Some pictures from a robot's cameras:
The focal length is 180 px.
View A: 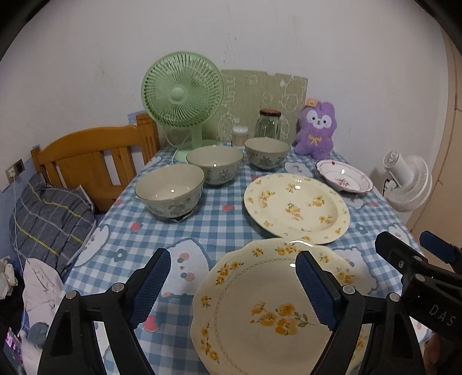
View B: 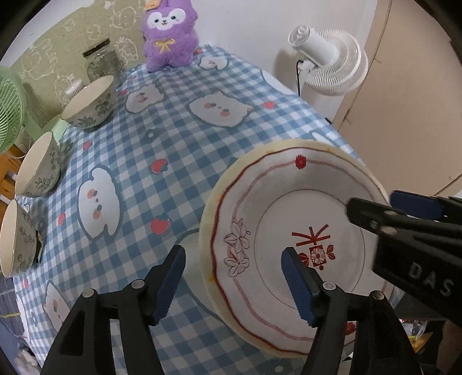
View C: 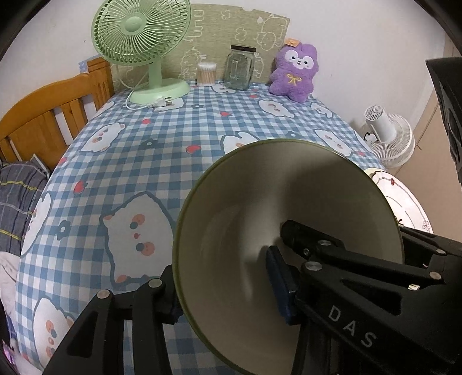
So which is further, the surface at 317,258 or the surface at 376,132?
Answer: the surface at 376,132
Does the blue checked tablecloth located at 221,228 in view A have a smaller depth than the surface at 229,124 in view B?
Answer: no
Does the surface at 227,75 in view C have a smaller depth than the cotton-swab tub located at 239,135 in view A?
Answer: yes
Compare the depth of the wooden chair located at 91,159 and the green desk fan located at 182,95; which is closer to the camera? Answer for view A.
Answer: the green desk fan
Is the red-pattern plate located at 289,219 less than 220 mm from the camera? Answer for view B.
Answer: yes
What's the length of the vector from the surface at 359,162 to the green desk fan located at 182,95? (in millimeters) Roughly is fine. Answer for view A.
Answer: 789 mm
